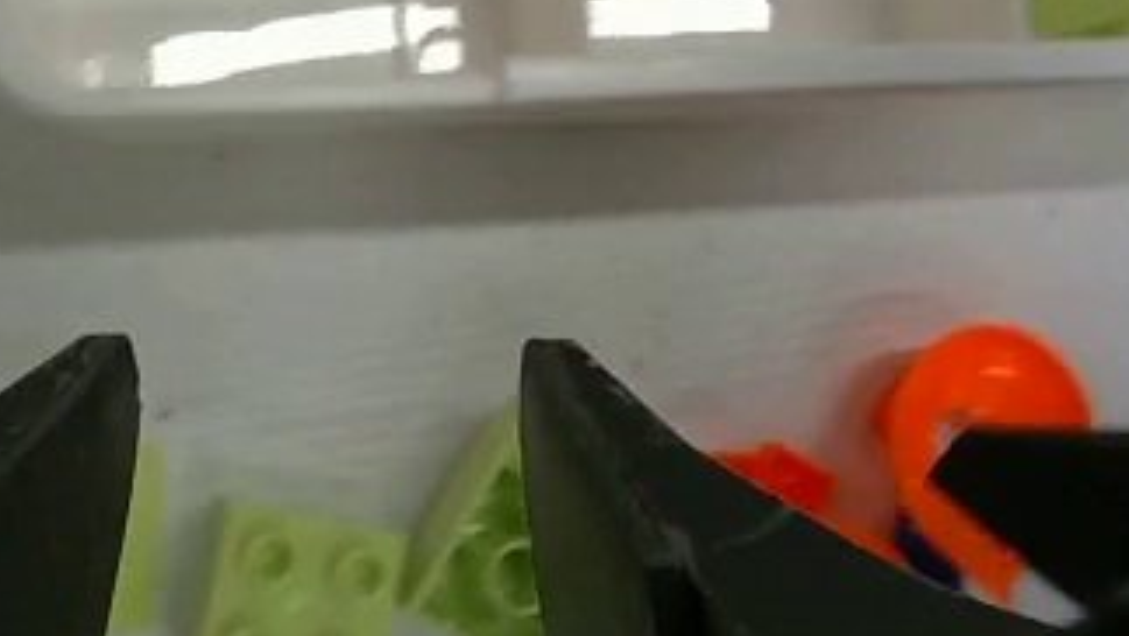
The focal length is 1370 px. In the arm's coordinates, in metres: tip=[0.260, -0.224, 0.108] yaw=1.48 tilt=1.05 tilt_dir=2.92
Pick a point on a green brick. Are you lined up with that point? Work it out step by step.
Green brick: at (298, 599)
Where the gripper would land, going straight down: (239, 392)
Offset right in the image ≈ 0.008 m
Offset up in the image ≈ -0.035 m
Image right, in the arm's axes = (cos(yaw), sin(yaw)) = (cos(1.48), sin(1.48)) = (0.091, 0.996)
Image up, in the arm's axes = (-sin(yaw), cos(yaw)) = (-0.996, 0.091)
Move = offset right × image right + offset up × image up = 0.008 × (0.091, 0.996) + (-0.035) × (-0.996, 0.091) = (0.036, 0.005) m
Target = tip + move = (0.260, -0.224) + (0.036, 0.005) = (0.296, -0.219) m
Distance to move = √(0.036² + 0.005²) = 0.036 m
Lined up (within 0.02 m)? 0.036 ≥ 0.02, so no
